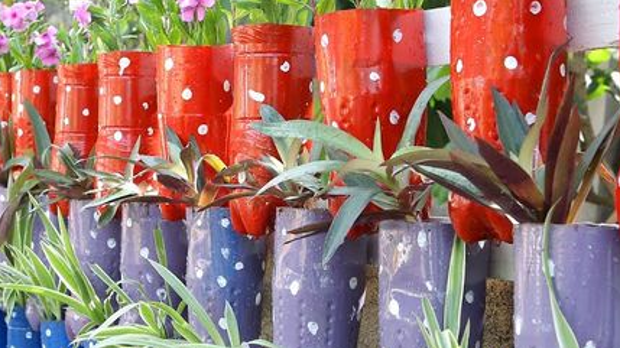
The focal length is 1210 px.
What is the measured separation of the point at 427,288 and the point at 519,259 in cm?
18

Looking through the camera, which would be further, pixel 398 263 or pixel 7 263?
pixel 7 263

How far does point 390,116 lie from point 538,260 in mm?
373

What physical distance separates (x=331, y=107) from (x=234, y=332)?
364 mm

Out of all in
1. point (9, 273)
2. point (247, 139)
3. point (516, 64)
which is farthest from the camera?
point (9, 273)

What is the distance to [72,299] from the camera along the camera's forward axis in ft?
6.91

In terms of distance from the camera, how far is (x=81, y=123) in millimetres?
2380

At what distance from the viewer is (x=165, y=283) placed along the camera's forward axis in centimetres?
201

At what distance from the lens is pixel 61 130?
2.39 meters

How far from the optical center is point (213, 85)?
1958 millimetres

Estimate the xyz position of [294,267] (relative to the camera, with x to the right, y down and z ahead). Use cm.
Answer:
(-2, 13, 166)

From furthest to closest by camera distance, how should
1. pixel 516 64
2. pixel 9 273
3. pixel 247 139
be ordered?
pixel 9 273, pixel 247 139, pixel 516 64

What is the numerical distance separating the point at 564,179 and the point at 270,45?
604 millimetres

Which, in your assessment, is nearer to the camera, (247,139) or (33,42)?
(247,139)

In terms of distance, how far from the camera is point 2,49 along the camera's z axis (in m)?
2.87

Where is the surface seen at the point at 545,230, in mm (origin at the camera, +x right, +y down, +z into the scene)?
(246, 59, 1276)

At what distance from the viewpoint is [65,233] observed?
2.28m

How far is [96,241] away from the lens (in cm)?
222

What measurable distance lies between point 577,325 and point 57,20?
178 inches

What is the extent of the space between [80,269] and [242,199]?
21.5 inches

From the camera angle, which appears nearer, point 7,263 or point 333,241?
point 333,241

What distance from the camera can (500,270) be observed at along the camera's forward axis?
1.52 m

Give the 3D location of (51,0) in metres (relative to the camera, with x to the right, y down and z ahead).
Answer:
(-1.30, -0.87, 6.04)
